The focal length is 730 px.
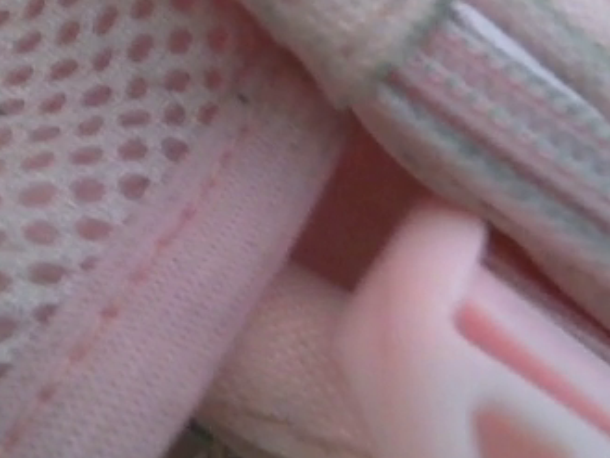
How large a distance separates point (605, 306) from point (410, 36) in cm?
3.1

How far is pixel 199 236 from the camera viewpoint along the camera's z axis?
6.7cm

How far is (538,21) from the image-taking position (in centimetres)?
6.7

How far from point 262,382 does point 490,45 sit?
0.122ft

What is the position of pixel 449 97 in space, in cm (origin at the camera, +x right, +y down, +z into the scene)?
(1.3, -1.2, 6.5)

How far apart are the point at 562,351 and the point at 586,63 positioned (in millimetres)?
25

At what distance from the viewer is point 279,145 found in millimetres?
71

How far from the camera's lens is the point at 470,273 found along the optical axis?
0.067 m

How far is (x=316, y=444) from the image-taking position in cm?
7.0

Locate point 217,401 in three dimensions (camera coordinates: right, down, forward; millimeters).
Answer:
(-8, 16, 70)

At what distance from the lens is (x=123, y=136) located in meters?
0.070

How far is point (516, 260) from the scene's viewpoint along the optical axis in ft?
0.232

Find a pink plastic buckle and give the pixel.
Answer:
(495, 412)

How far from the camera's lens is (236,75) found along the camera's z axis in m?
0.071
